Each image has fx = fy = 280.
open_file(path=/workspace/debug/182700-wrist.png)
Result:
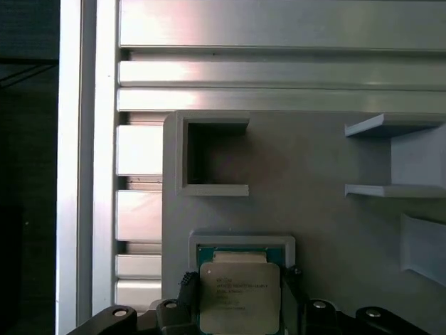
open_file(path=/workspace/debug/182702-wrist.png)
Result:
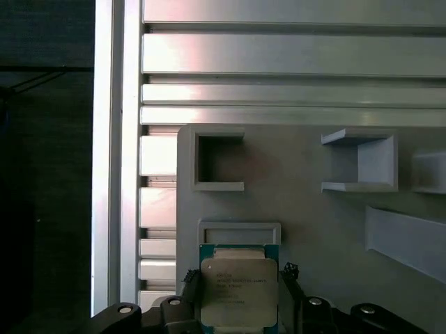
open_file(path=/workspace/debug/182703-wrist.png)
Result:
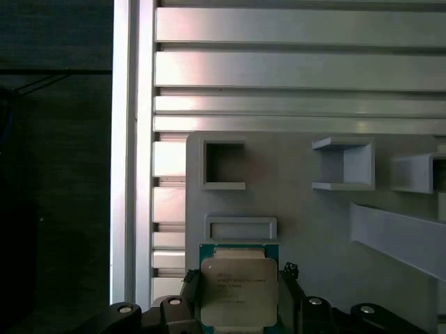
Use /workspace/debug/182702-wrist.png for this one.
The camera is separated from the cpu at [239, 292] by 15.5 cm.
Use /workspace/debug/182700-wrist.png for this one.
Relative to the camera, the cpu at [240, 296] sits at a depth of 14.4 cm.
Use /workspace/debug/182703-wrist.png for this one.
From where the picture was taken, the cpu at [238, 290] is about 15.5 cm away.
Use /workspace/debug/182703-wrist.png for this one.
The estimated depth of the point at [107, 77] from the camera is 108.9 cm.
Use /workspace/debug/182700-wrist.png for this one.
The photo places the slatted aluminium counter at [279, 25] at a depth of 17.4 cm.
